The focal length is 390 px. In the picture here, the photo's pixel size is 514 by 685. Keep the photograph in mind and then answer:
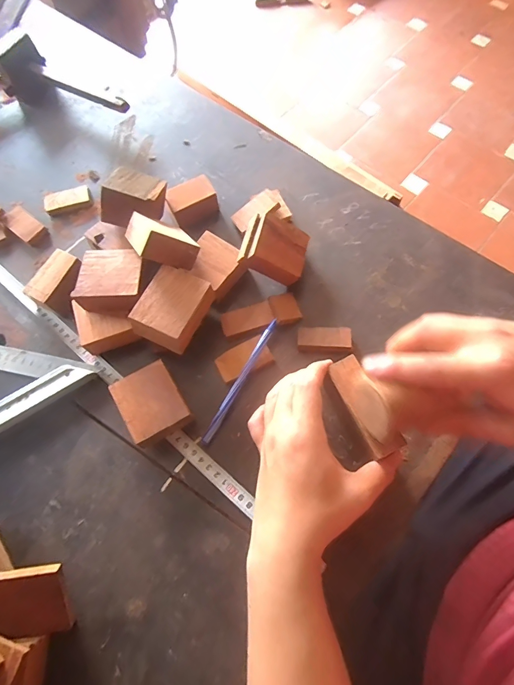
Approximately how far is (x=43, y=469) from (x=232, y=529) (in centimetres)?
18.9

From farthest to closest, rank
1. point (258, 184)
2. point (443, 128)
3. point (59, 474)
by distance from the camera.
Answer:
1. point (443, 128)
2. point (258, 184)
3. point (59, 474)

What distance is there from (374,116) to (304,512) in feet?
6.157

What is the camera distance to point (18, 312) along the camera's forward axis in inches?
17.06

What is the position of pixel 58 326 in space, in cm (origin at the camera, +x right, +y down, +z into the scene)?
(-21.6, -1.7, 42.3)

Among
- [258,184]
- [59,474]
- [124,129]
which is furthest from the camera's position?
[124,129]

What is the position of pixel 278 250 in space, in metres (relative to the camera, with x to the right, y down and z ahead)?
(0.022, -0.094, 0.396)

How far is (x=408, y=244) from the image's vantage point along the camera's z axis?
44.0 cm

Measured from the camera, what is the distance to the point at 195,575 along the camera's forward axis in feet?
1.086

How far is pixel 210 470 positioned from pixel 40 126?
1.761 ft

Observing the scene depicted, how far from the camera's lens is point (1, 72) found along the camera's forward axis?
1.735ft

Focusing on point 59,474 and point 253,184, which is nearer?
point 59,474

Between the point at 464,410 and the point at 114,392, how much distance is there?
29.4 centimetres

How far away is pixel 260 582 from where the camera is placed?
10.85 inches

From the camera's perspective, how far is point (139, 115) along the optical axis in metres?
0.543

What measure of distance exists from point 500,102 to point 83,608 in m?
2.217

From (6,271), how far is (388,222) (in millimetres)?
450

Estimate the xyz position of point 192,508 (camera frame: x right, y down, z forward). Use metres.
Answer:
(-0.058, 0.149, 0.347)

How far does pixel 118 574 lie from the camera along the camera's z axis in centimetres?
33.5

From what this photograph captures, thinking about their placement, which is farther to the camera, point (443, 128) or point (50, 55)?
point (443, 128)

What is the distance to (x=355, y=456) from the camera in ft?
1.175

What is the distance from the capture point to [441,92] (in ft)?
5.739

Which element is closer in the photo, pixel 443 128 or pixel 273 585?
pixel 273 585
